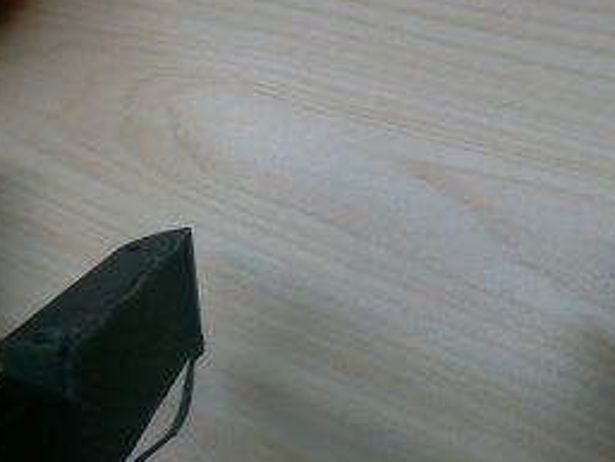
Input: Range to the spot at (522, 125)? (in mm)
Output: 127
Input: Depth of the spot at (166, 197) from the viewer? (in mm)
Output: 136
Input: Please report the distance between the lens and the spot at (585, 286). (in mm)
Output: 106
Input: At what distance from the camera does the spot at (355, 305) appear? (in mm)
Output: 114
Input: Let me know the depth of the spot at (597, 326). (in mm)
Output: 102
